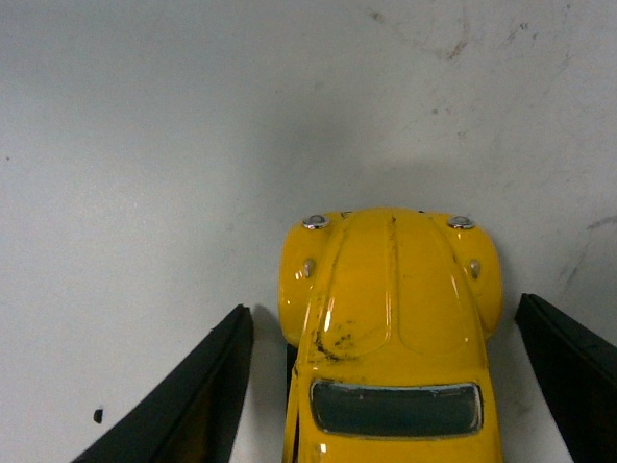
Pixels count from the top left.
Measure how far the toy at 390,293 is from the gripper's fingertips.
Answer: roughly 2.5 centimetres
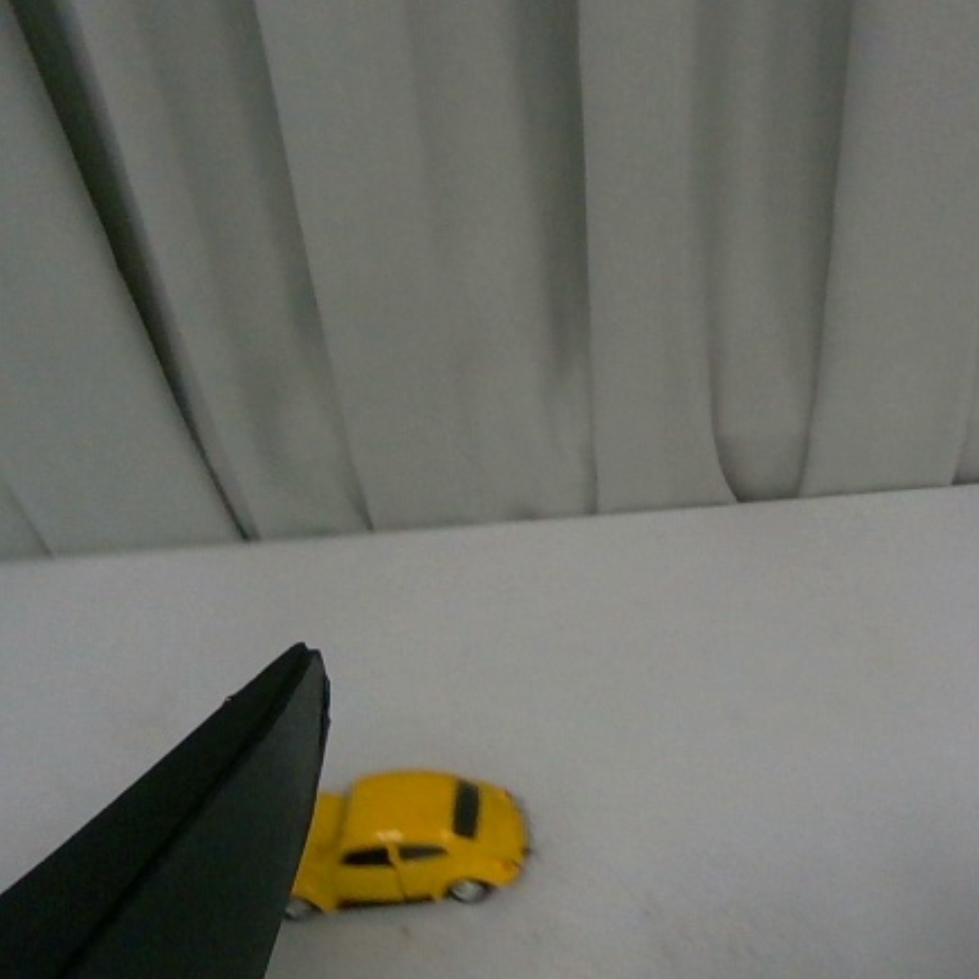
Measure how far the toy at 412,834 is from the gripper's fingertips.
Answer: roughly 28.3 centimetres
